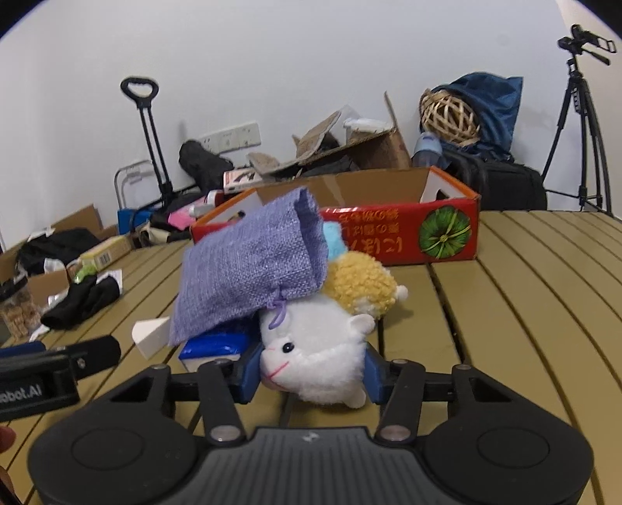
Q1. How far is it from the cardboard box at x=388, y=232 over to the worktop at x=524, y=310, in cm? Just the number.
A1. 15.6

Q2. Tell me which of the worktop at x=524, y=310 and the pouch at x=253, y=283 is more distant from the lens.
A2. worktop

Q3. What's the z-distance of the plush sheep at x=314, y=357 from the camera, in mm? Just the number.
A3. 123

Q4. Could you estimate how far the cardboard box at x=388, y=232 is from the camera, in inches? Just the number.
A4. 11.4

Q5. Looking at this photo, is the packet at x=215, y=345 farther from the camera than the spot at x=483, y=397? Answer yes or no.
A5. Yes.

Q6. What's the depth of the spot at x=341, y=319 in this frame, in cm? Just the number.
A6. 14.0

